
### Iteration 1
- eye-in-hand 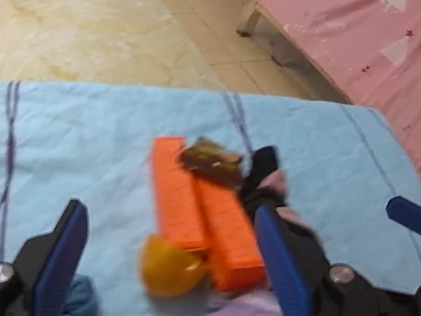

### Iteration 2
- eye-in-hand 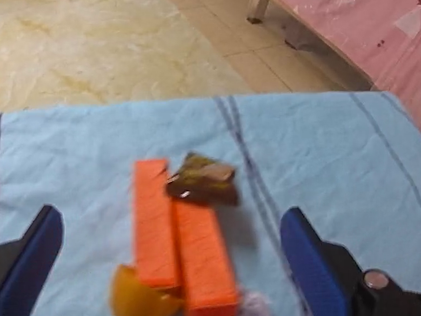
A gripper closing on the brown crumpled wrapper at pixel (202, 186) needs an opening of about 42 millimetres.
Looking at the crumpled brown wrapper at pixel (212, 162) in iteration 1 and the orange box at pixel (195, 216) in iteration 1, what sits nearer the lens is the orange box.
